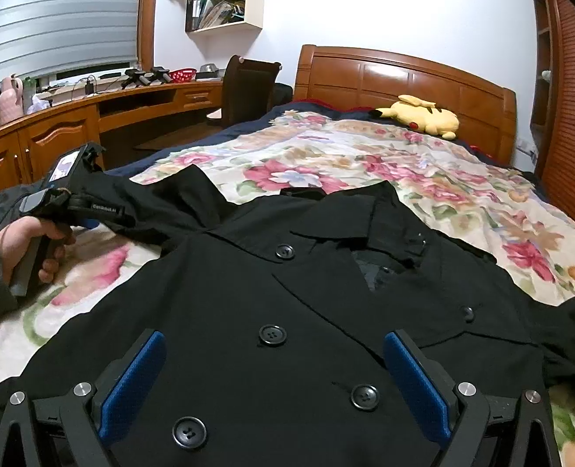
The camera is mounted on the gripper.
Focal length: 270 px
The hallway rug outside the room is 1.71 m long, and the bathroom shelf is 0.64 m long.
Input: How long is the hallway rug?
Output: 1.71 m
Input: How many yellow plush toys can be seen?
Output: There is one yellow plush toy.
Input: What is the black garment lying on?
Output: The black garment is lying on the bed with the floral bedspread.
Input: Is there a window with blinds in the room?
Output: Yes, there is a window with blinds.
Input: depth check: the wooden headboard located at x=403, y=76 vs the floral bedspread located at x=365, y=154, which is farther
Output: The wooden headboard
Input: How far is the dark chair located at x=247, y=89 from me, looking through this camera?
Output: 114.4 cm
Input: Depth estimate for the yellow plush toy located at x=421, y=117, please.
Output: 117.3 cm
